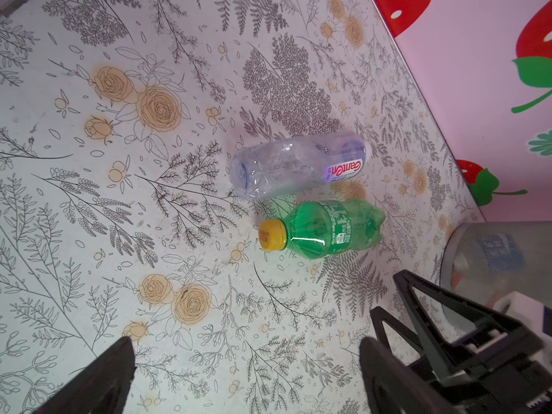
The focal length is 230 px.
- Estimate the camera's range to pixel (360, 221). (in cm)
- 27.7 cm
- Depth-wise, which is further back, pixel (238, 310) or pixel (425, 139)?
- pixel (425, 139)
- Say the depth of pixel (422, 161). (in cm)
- 46.3 cm
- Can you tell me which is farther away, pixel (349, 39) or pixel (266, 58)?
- pixel (349, 39)
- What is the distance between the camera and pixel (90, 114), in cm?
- 18.3 cm
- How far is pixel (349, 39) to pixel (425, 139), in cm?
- 22.9 cm
